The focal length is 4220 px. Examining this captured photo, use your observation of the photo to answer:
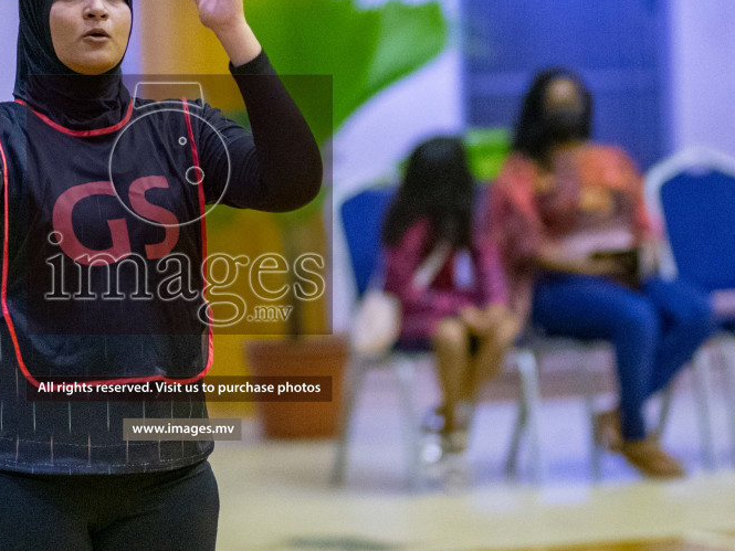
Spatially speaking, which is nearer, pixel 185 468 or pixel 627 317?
pixel 185 468

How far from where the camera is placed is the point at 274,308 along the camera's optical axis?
266 inches

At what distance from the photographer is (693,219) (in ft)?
53.5

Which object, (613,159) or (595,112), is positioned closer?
(613,159)

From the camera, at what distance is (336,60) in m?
16.6

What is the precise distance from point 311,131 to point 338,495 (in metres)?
9.16

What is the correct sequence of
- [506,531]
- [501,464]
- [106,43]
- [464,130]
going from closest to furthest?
[106,43]
[506,531]
[501,464]
[464,130]

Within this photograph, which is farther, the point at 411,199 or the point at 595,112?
the point at 595,112

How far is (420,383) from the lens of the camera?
813 inches

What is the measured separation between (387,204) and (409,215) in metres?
0.94

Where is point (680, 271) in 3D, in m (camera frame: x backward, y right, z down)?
(-16.15, 1.19, -0.02)

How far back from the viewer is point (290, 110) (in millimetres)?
5508

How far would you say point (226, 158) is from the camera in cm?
564

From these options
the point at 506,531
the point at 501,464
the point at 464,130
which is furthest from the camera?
the point at 464,130

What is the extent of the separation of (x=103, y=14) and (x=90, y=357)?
1.45ft

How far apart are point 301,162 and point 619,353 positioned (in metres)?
9.30

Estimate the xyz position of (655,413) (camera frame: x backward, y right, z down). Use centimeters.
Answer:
(-1823, 124, 59)

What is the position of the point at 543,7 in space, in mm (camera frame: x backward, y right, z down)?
(-24156, 1002, -1532)

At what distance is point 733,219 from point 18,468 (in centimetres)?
1120

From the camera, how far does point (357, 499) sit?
47.6 feet

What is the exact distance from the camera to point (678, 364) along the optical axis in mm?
15262

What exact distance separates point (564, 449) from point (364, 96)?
1679mm

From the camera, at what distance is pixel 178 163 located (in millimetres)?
5591
